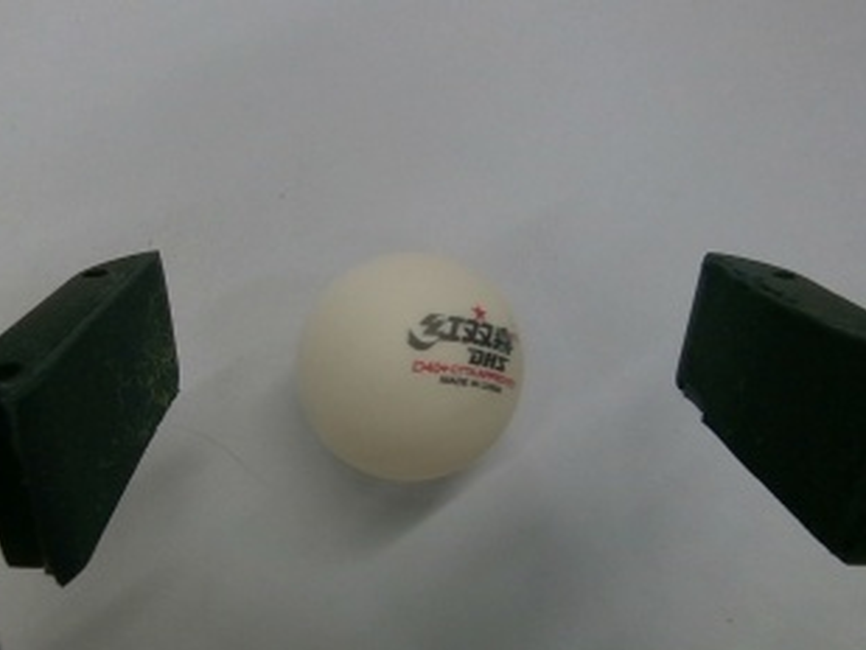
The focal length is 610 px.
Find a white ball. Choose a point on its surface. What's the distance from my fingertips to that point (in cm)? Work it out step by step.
Where the fingertips would meet: at (416, 310), depth ≈ 10.8 cm
White ball: at (413, 348), depth ≈ 8.7 cm
Ahead = object depth − fingertip depth = 8.7 − 10.8 = -2.1 cm
Right of the fingertips ≈ -0.1 cm
Down from the fingertips ≈ 0.6 cm
Total distance = √(ahead² + right² + down²) = √((-2.1)² + (-0.1)² + 0.6²) = 2.2 cm
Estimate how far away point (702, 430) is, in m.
0.129
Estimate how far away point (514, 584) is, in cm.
11.5
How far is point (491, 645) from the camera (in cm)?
11.2
